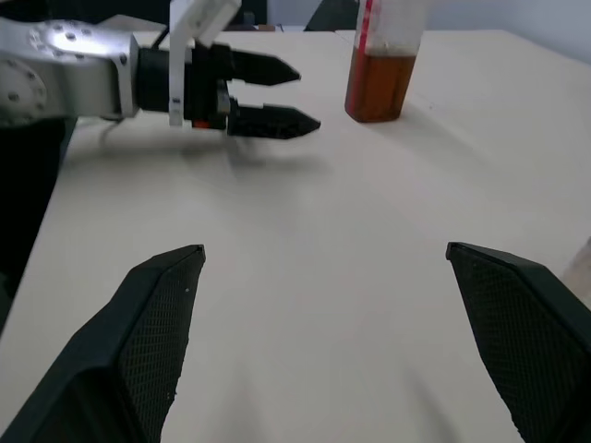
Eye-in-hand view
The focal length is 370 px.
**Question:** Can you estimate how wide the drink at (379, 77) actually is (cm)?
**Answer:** 6.3 cm.

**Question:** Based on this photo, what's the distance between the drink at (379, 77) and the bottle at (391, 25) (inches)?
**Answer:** 1.9 in.

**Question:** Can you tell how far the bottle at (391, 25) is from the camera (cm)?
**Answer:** 33.4 cm.

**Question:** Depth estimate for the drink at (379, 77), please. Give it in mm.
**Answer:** 368 mm.

